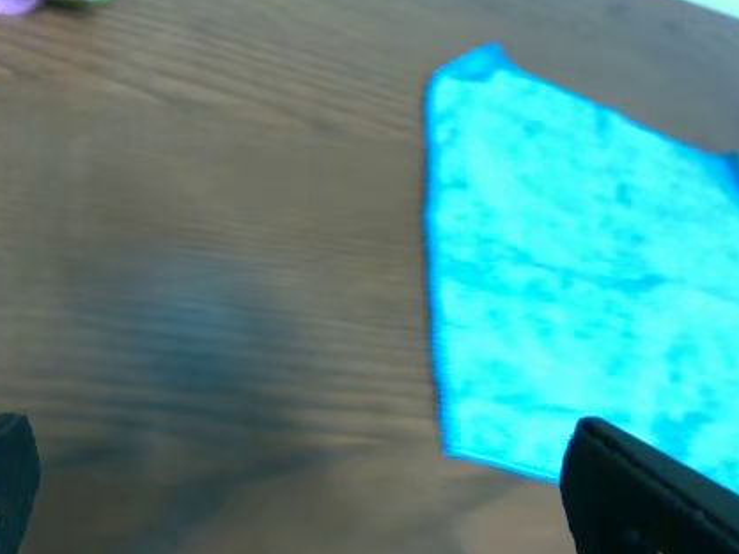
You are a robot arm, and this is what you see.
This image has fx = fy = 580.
Query: how far in front of the tool tip is the fuzzy blue top cloth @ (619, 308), along the approach
Result: 217 mm
Query: how far left or right do the fingers have to go to be in line with the fuzzy blue top cloth
Result: 192 mm to the right
